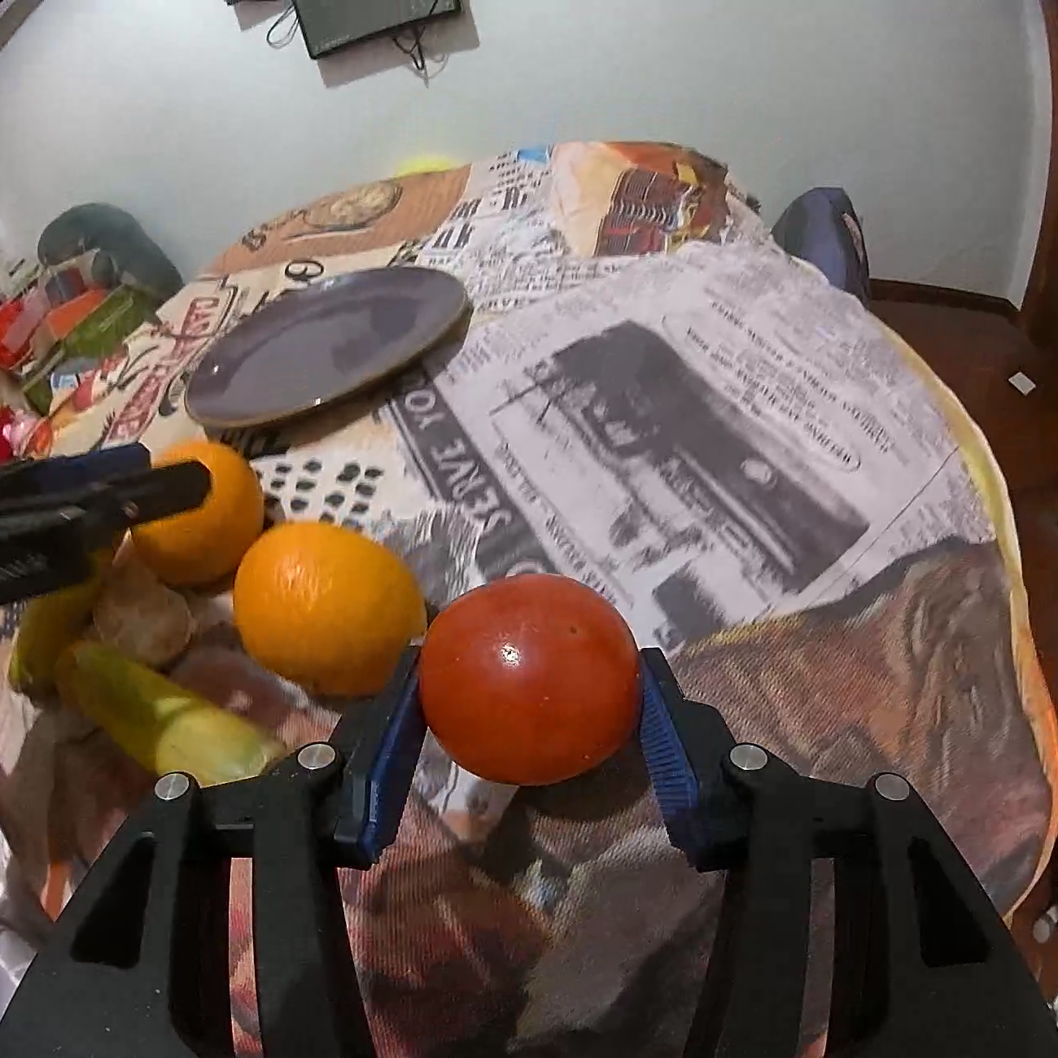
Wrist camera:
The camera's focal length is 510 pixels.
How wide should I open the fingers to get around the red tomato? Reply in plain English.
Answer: Approximately 0.046 m.
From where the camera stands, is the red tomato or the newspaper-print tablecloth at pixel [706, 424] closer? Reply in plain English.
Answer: The red tomato sits closer.
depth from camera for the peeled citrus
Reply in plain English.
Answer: Close to 0.172 m.
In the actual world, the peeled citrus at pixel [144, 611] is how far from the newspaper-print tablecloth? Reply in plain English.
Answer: About 0.260 m.
